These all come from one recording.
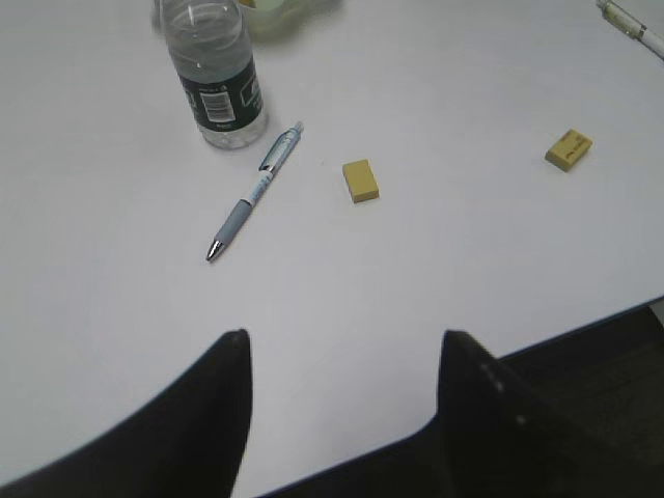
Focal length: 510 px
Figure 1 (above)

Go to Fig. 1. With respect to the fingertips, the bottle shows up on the left side of the frame.
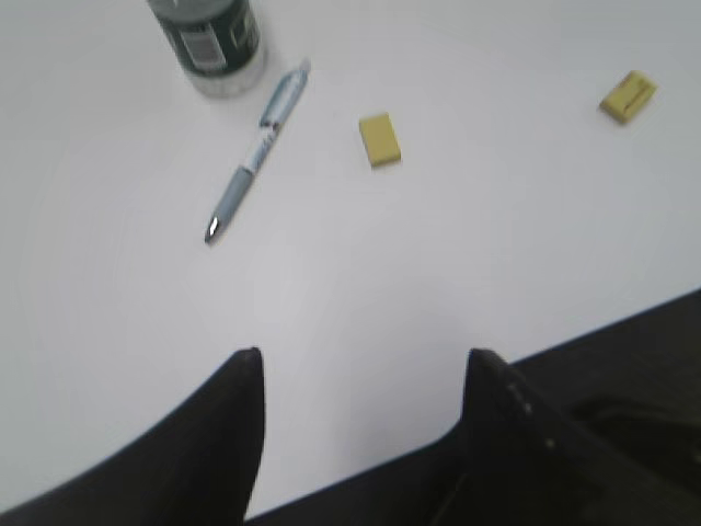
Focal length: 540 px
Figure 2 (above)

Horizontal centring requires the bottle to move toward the right.
